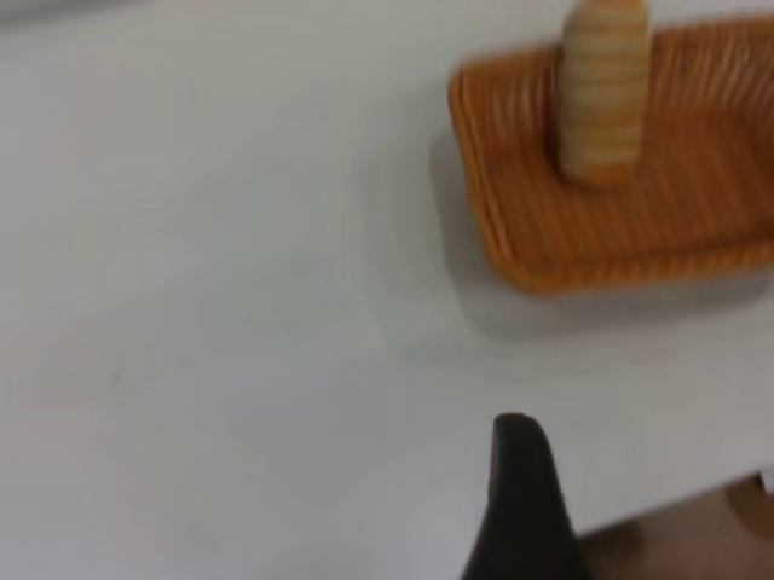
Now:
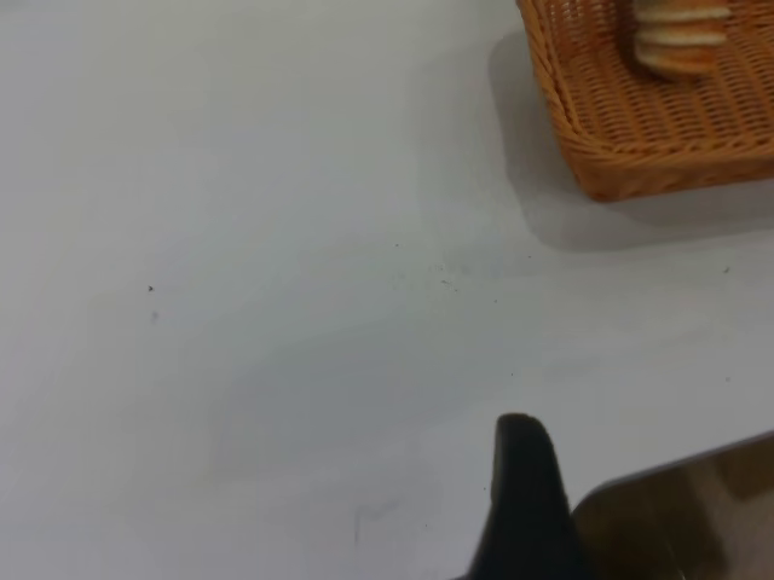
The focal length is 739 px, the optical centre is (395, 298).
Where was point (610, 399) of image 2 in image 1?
hidden
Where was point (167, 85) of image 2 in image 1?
[145, 171]
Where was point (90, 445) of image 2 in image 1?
[86, 548]
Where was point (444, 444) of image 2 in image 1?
[410, 548]
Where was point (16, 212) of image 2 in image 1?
[2, 306]
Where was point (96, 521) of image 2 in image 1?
out of view
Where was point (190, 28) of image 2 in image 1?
[166, 107]
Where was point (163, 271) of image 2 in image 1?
[148, 371]
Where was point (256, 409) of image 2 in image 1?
[239, 513]
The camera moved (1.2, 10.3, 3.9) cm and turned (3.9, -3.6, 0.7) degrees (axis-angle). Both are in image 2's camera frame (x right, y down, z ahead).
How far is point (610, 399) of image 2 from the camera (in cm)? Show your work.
In image 1: hidden, so can't triangulate
Estimated depth ≈ 40.7 cm
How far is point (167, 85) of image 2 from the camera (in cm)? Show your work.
In image 1: (145, 171)
Lens distortion: small
Corrected for the turn = (145, 171) rotated by (-3.9, 3.6, -0.7) degrees = (197, 227)
Disparity in y = 227 - 85 = 142 px
Pixels from centre = 227 - 298 = -71 px
Depth = (focal length × move down - pixels from centre × move ahead) / disparity = (739 × 10.3 - (-71) × 3.9) / 142 = (7611.7 - (-276.9)) / 142 = 7888.6 / 142 = 55.6 cm
